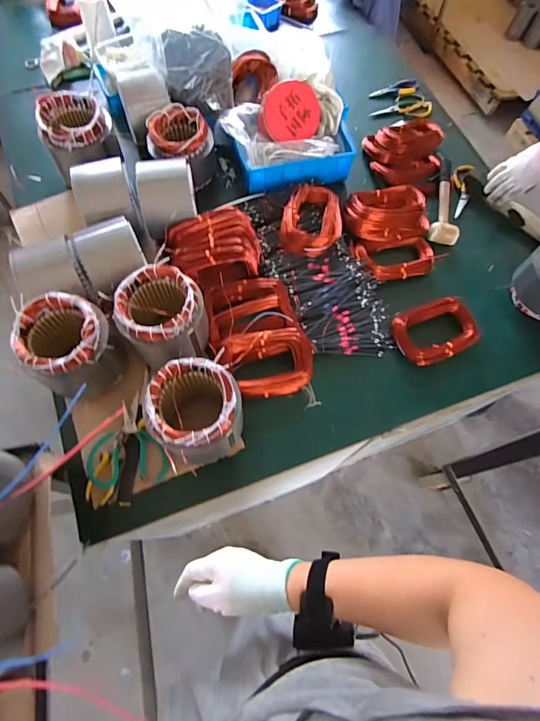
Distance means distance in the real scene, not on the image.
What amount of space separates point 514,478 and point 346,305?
1.146 meters

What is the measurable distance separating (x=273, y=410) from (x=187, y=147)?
0.612 metres

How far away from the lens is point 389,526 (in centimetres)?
145.3

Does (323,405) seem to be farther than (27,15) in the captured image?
No

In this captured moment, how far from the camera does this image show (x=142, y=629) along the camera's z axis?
3.665 ft

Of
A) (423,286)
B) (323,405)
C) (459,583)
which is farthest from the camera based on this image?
(423,286)

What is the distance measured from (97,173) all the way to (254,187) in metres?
0.338

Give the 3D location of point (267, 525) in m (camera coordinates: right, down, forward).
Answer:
(-0.009, 0.568, 1.376)

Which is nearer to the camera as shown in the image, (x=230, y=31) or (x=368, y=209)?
(x=368, y=209)

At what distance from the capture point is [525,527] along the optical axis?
1.486 metres

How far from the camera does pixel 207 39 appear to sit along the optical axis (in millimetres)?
885

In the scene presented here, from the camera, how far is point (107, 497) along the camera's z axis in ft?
2.312

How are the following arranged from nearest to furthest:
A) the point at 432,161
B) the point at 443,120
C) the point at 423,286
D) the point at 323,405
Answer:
the point at 323,405 → the point at 423,286 → the point at 432,161 → the point at 443,120

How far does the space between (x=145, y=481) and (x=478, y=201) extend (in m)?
1.018

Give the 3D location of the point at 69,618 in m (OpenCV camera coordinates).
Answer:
(-0.630, 0.810, 1.257)

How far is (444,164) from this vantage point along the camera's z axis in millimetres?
1037

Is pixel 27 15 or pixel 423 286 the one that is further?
pixel 27 15

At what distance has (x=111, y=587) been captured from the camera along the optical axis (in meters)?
1.340

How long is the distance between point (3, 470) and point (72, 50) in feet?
3.960

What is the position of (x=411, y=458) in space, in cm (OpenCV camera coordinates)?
(53.2, 36.8, 150.5)

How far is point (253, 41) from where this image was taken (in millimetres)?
1076

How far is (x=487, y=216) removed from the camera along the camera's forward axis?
0.998 m

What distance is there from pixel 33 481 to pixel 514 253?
42.33 inches
